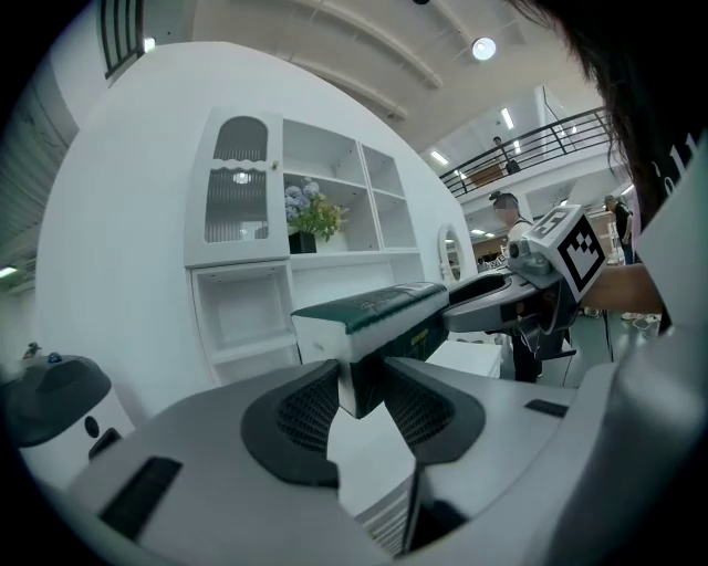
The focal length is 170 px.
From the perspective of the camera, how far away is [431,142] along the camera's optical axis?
154.88 inches

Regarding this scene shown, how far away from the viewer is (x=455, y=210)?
6.672ft

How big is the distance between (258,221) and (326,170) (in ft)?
2.222

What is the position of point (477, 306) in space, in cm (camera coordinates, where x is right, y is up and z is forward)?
(11.5, -2.5, 13.7)

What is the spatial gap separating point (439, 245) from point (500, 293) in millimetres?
1584

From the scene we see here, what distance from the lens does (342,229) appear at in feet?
2.872

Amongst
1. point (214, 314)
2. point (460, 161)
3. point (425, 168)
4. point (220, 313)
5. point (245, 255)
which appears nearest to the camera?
point (245, 255)

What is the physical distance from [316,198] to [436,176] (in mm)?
2046

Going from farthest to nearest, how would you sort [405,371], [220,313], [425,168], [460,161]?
[460,161] > [425,168] > [220,313] > [405,371]

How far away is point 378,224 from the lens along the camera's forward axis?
742 millimetres

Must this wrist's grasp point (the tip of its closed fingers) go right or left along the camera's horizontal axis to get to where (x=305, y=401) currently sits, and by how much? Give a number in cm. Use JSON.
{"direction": "left", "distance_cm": 3.1}

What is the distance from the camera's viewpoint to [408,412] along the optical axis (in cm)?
7.2

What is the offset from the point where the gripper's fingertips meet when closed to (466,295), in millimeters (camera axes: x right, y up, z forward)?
(144, 33, 95)

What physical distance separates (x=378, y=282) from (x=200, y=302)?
2.868 feet

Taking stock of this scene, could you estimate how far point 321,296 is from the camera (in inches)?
31.39

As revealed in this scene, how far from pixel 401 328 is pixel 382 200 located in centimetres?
90.6

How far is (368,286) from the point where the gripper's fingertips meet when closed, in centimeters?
86.6

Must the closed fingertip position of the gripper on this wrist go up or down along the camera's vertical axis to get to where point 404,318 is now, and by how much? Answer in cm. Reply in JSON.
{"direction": "up", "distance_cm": 2.7}

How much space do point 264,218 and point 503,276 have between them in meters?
0.577

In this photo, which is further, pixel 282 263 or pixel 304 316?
pixel 282 263

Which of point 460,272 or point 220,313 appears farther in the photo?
point 460,272

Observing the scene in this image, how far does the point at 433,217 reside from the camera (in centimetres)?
156.9

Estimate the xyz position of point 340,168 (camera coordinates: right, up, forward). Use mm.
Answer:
(-92, 669, 881)

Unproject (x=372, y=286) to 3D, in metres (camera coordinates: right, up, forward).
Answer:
(0.099, -0.036, 0.989)

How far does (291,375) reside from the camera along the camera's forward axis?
7.4 cm

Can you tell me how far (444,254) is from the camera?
4.951ft

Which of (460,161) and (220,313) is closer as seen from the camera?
(220,313)
